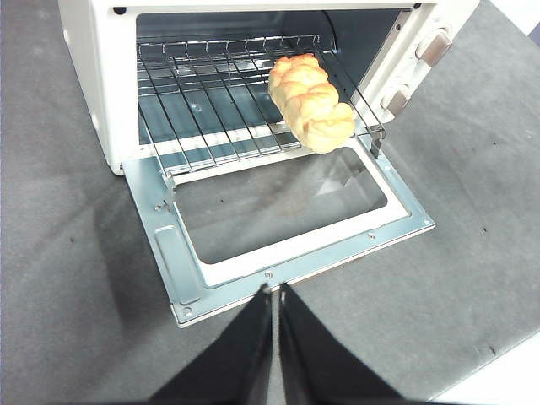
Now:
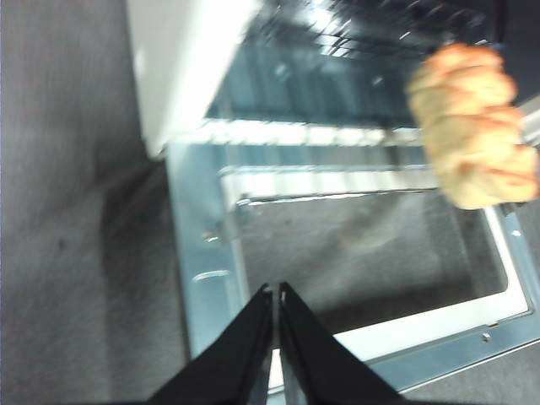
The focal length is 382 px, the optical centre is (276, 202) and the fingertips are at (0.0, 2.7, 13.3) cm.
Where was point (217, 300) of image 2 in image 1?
[172, 243]
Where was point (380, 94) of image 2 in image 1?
[271, 105]
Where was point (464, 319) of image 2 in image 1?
[352, 227]
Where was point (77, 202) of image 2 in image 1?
[77, 216]
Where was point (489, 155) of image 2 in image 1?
[318, 114]
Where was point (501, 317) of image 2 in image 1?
[385, 222]
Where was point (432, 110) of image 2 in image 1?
[281, 99]
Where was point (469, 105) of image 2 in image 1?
[299, 89]
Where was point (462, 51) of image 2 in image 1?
[288, 60]
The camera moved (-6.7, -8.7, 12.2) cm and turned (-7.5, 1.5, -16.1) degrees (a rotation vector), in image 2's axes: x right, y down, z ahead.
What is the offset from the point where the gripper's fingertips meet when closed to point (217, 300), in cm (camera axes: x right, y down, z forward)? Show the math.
In image 1: (172, 243)
Lens distortion: small
With the camera's turn undone = (172, 243) rotated by (7.5, -1.5, 16.1) degrees = (161, 162)
Disparity in y = 162 - 300 = -138 px
Pixels from centre = 162 - 202 = -40 px
Depth = (focal length * move down - pixels from centre * move ahead) / disparity = (382 * (-8.7) - (-40) * 12.2) / (-138) = (-3323.4 - (-488)) / (-138) = -2835.4 / (-138) = 20.5 cm
Right of the camera = (x - centre x) * depth / focal length = (217 - 276) * 20.5 / 382 = -3.2 cm
Down from the camera = (y - centre y) * depth / focal length = (300 - 202) * 20.5 / 382 = 5.3 cm
From the fingertips = (right, down, depth) - fingertips = (-3.2, 5.3, 20.5) - (0.0, 2.7, 13.3) = (-3.2, 2.6, 7.2) cm
Is that point where the fingertips would close? no
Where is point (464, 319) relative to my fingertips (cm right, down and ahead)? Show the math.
In image 1: (352, 227)
Lens distortion: small
With the camera's turn undone = (352, 227) rotated by (7.5, -1.5, 16.1) degrees = (339, 196)
Disparity in x = 339 - 464 = -125 px
Pixels from centre = 339 - 276 = 63 px
Depth = (focal length * move right - pixels from centre * move ahead) / disparity = (382 * (-6.7) - 63 * 12.2) / (-125) = (-2559.4 - 768.6) / (-125) = -3328 / (-125) = 26.6 cm
Right of the camera = (x - centre x) * depth / focal length = (464 - 276) * 26.6 / 382 = 13.1 cm
Down from the camera = (y - centre y) * depth / focal length = (319 - 202) * 26.6 / 382 = 8.1 cm
From the fingertips = (right, down, depth) - fingertips = (13.1, 8.1, 26.6) - (0.0, 2.7, 13.3) = (13.1, 5.4, 13.3) cm
Is that point where the fingertips would close? no
